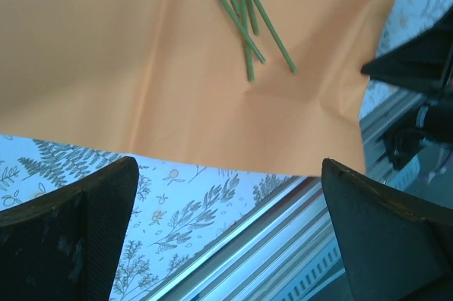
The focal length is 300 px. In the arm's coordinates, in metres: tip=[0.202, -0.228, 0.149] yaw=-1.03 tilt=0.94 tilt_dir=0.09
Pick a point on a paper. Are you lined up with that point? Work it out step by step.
Paper: at (115, 54)
Spot straight below the gripper: (152, 139)
Offset right in the picture ≈ -0.032 m
Offset up in the picture ≈ 0.074 m
Picture right, in the arm's axes = (cos(yaw), sin(yaw)) = (cos(-1.03), sin(-1.03)) = (0.515, -0.857)
Picture up, in the arm's axes = (-sin(yaw), cos(yaw)) = (0.857, 0.515)
Move = offset right * picture right + offset up * picture up = -0.032 * (0.515, -0.857) + 0.074 * (0.857, 0.515) = (0.047, 0.066) m
Goal = tip + move = (0.202, -0.228) + (0.047, 0.066) = (0.249, -0.162) m
Distance to move = sqrt(0.047^2 + 0.066^2) = 0.081 m
Lined up (within 0.02 m)? 0.081 >= 0.02, so no
